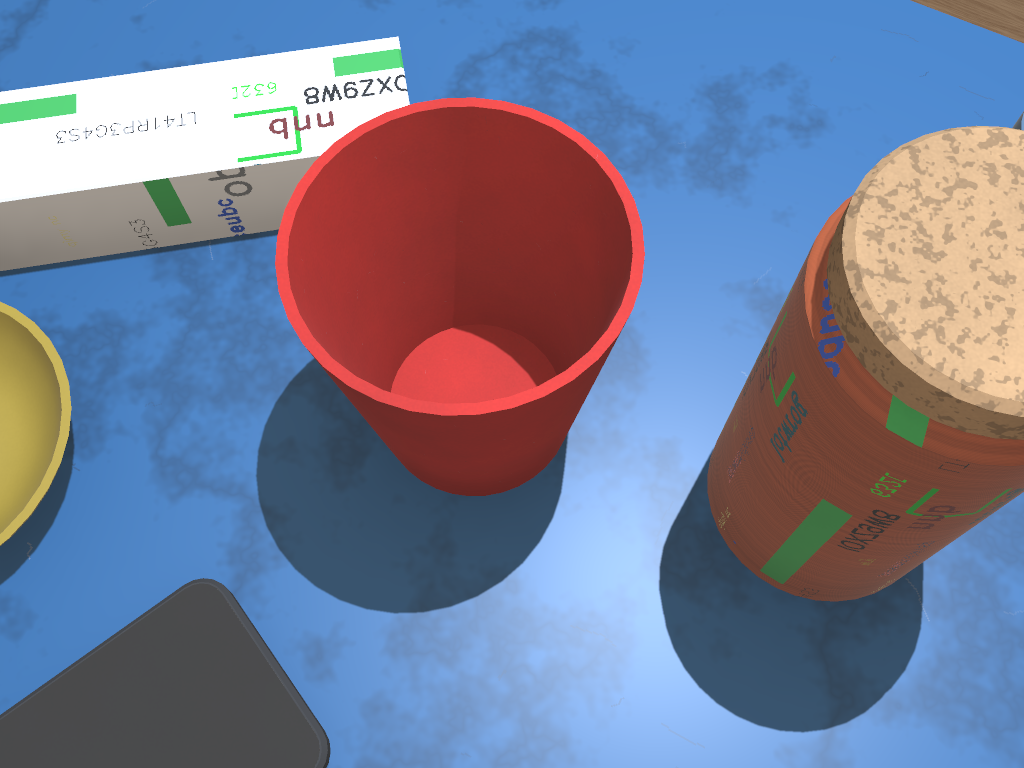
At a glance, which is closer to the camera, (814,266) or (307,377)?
(814,266)

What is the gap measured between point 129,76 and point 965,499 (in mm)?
299

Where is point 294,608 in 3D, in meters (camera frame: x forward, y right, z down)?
(0.324, -0.068, 0.070)

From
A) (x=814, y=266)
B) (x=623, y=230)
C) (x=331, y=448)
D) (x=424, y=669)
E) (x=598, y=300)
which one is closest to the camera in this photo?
(x=814, y=266)

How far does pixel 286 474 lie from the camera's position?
342mm

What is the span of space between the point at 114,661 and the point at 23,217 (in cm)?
15.2

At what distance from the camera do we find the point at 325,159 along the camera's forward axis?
10.53 inches

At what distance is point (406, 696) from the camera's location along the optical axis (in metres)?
0.313

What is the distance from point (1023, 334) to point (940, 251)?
0.86 inches

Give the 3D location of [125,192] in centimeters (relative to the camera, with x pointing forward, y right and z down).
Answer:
(34.5, -12.9, -6.4)

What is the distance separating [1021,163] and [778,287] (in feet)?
0.529

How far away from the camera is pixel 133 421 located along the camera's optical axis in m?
0.350

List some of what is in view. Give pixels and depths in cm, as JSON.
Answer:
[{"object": "cup", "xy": [462, 282], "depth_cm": 33.9}]

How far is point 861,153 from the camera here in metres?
0.392

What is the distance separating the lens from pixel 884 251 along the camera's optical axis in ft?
0.657

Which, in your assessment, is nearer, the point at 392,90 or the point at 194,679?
the point at 194,679

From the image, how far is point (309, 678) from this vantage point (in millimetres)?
315

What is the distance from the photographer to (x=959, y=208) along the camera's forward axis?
20.4 cm
